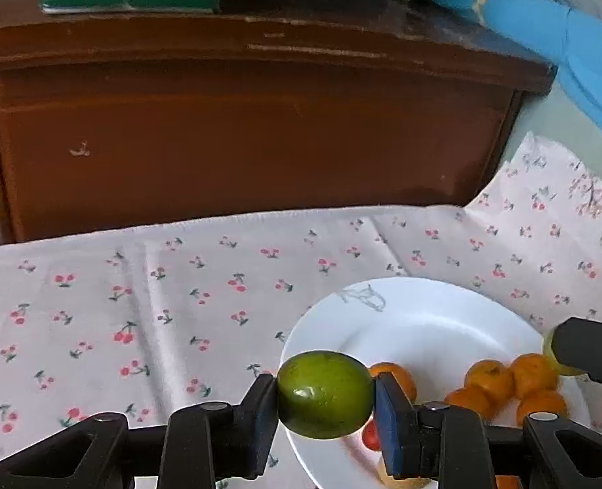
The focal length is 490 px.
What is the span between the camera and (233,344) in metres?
0.30

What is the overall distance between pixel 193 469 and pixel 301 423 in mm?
69

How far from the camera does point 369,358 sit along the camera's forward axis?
0.985 feet

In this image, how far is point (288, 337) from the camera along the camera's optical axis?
30.9 centimetres

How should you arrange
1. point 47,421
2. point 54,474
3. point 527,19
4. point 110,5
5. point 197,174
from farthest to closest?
point 527,19
point 197,174
point 110,5
point 47,421
point 54,474

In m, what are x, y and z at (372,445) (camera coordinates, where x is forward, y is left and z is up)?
(0.241, -0.037, -0.106)

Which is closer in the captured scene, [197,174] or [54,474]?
[54,474]

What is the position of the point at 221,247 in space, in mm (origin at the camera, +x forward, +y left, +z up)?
(366, 60, -2)

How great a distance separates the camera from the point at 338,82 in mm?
351

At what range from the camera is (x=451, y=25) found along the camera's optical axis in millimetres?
421

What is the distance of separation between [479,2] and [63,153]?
44.9 cm

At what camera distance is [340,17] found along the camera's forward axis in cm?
33.5

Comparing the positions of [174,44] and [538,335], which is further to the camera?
[538,335]

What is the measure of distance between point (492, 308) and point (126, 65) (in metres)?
0.31

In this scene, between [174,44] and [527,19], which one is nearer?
[174,44]

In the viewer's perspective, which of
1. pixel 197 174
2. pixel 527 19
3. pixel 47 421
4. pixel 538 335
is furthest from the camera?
pixel 527 19

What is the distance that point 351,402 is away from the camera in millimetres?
138

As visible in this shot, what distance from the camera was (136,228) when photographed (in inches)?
14.22

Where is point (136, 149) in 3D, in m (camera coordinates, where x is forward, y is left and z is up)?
(0.333, 0.118, 0.068)

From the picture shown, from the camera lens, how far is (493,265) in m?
0.41

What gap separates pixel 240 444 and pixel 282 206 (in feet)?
1.05

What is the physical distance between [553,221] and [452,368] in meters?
0.19

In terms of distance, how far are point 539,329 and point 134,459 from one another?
13.73 inches
